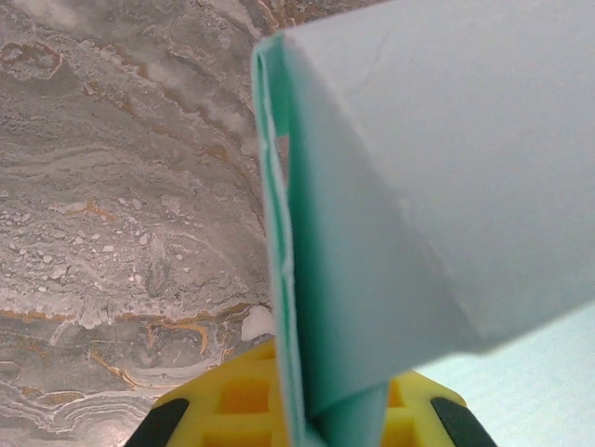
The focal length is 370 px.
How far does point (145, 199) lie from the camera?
0.568 feet

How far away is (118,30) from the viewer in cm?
16.9

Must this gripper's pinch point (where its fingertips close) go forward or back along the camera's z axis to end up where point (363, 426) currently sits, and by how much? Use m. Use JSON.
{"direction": "back", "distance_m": 0.036}

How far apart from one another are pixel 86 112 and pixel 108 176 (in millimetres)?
30

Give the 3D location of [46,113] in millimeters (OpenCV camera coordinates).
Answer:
(-113, -49, 159)

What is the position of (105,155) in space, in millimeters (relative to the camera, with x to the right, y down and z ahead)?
(-91, -32, 167)

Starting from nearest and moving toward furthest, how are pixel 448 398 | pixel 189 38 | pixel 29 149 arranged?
pixel 448 398 → pixel 29 149 → pixel 189 38

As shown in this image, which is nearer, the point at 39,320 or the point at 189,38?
the point at 39,320

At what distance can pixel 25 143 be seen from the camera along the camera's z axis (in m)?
0.157

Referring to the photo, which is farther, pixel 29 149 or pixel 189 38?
pixel 189 38

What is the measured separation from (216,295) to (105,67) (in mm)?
120

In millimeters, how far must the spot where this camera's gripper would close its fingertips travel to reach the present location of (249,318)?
102

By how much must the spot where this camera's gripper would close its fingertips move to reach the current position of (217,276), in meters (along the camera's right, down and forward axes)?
(-0.044, -0.009, 0.092)

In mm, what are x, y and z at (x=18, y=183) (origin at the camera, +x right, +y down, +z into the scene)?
(-123, -17, 156)

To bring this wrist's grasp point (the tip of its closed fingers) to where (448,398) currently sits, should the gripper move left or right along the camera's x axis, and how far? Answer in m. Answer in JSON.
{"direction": "right", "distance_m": 0.024}

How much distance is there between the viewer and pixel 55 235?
0.161 metres

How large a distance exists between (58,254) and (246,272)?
8.6 centimetres

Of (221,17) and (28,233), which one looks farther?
(221,17)

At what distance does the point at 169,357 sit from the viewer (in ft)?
0.581

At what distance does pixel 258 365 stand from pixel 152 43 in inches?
6.48

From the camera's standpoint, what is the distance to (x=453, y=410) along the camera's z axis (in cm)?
5.8

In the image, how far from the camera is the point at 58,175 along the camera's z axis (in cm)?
16.1

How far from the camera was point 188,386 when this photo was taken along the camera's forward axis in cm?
6.7

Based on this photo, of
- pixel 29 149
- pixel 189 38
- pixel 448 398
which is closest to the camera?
pixel 448 398

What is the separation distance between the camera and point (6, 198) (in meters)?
0.155

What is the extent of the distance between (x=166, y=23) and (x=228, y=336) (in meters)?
0.158

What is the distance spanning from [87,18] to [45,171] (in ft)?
0.238
